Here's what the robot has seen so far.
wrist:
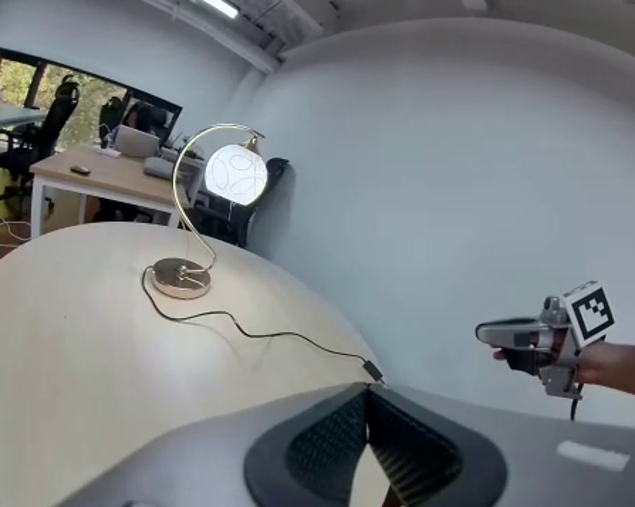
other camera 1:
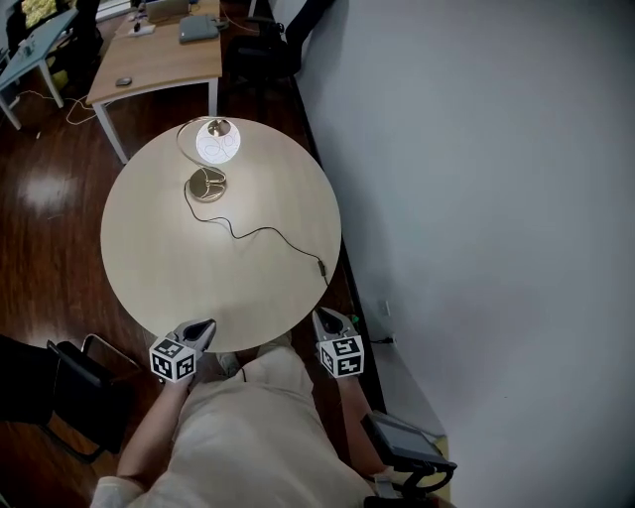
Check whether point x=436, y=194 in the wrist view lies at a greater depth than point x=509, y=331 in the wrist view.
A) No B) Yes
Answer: B
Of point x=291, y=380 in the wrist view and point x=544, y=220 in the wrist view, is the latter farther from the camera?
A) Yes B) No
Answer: A
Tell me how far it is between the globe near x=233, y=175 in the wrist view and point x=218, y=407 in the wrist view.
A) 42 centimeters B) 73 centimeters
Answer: A
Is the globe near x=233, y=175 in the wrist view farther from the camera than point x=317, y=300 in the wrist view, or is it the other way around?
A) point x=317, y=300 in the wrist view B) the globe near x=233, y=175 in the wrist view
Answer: A
